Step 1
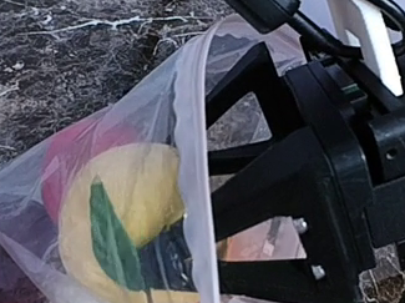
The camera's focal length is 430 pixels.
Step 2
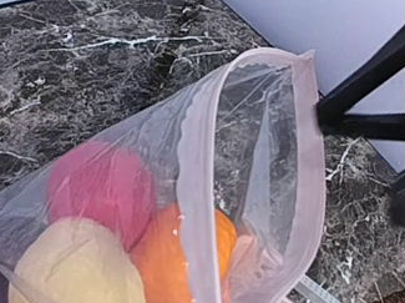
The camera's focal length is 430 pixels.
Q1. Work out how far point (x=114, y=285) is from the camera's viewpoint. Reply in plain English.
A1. I'd say 19.1 centimetres.

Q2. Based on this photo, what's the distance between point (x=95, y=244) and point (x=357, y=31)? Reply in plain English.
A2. About 68.7 centimetres apart.

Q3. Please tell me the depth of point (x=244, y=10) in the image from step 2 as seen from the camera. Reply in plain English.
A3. Roughly 89.6 centimetres from the viewpoint.

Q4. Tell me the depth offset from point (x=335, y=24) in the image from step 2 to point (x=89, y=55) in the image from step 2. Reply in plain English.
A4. Just about -18.3 centimetres.

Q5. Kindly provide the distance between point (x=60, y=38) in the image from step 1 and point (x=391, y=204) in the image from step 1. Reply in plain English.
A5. It's about 51.9 centimetres.

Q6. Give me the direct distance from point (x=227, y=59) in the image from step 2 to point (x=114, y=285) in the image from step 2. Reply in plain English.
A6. It comes to 56.5 centimetres.

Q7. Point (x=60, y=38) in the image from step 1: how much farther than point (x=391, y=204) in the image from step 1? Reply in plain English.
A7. Something like 42.3 centimetres.

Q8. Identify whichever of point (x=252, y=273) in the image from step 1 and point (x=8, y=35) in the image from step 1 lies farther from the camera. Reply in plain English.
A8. Point (x=8, y=35) in the image from step 1 is deeper.

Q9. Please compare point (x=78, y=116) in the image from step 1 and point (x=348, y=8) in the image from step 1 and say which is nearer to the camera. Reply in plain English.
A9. Point (x=348, y=8) in the image from step 1, I think.

